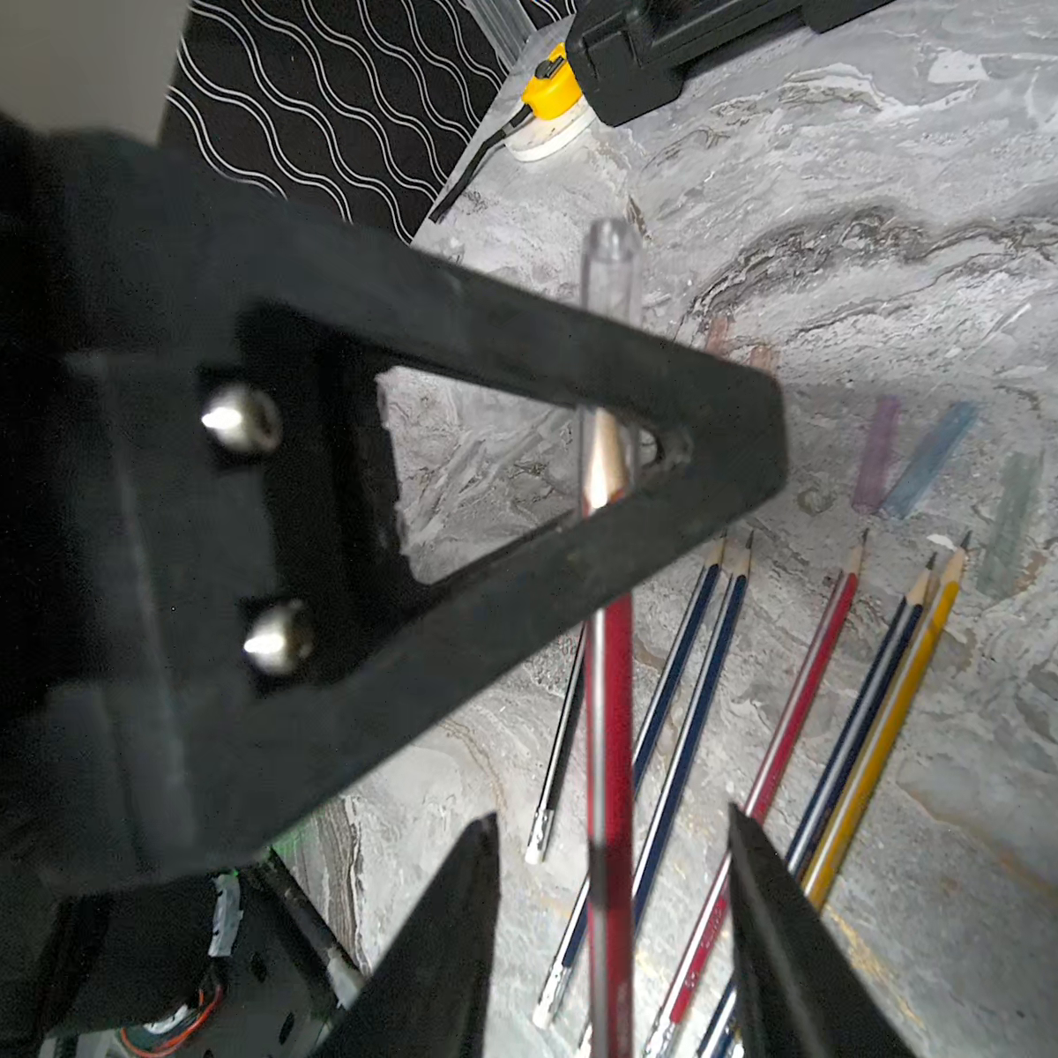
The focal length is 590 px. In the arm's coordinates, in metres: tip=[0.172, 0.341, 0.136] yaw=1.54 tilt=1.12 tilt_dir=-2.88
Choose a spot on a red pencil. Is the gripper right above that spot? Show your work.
Red pencil: at (822, 648)
Spot straight below the gripper: (619, 855)
Gap right in the image ≈ 0.014 m
Gap up in the image ≈ 0.071 m
Image right, in the arm's axes = (cos(yaw), sin(yaw)) = (cos(1.54), sin(1.54)) = (0.031, 1.000)
Image up, in the arm's axes = (-sin(yaw), cos(yaw)) = (-1.000, 0.031)
Move = gap right * image right + gap up * image up = 0.014 * (0.031, 1.000) + 0.071 * (-1.000, 0.031) = (-0.071, 0.016) m
Target = tip + move = (0.172, 0.341) + (-0.071, 0.016) = (0.101, 0.357) m
Length of the move = sqrt((-0.071)^2 + 0.016^2) = 0.073 m
Lined up (within 0.02 m)? 0.073 >= 0.02, so no
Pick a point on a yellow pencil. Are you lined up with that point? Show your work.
Yellow pencil: at (892, 714)
Spot straight below the gripper: (619, 855)
Gap right in the image ≈ 0.033 m
Gap up in the image ≈ 0.046 m
Image right, in the arm's axes = (cos(yaw), sin(yaw)) = (cos(1.54), sin(1.54)) = (0.031, 1.000)
Image up, in the arm's axes = (-sin(yaw), cos(yaw)) = (-1.000, 0.031)
Move = gap right * image right + gap up * image up = 0.033 * (0.031, 1.000) + 0.046 * (-1.000, 0.031) = (-0.045, 0.034) m
Target = tip + move = (0.172, 0.341) + (-0.045, 0.034) = (0.127, 0.375) m
Length of the move = sqrt((-0.045)^2 + 0.034^2) = 0.056 m
Lined up (within 0.02 m)? 0.056 >= 0.02, so no
